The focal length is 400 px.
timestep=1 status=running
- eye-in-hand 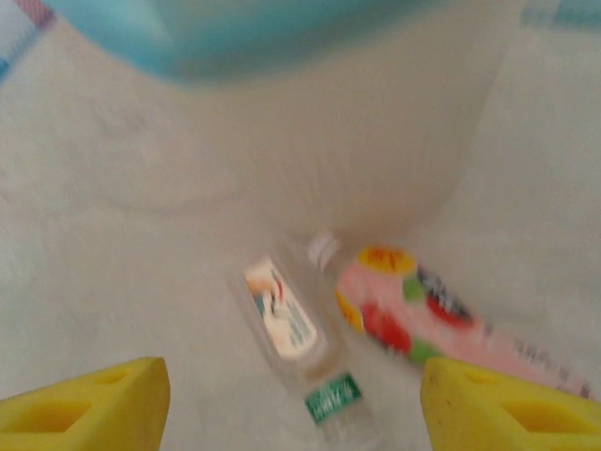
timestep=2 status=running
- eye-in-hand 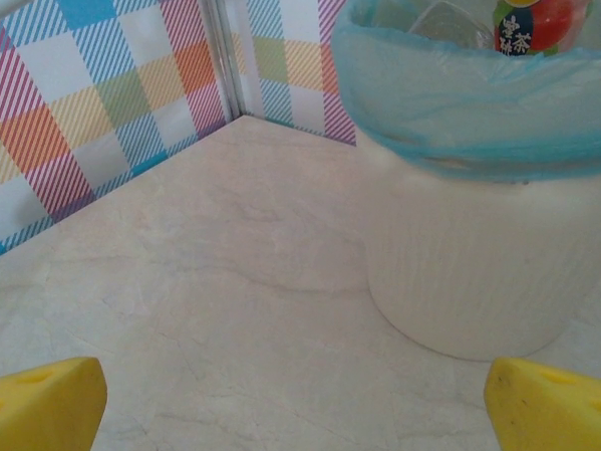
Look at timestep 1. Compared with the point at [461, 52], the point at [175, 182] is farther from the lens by 10.3 inches.
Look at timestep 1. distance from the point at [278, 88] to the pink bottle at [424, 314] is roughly 7.0 inches
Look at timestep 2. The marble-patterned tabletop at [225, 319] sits 18.3 inches from the camera.
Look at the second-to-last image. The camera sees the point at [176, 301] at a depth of 14.8 inches.
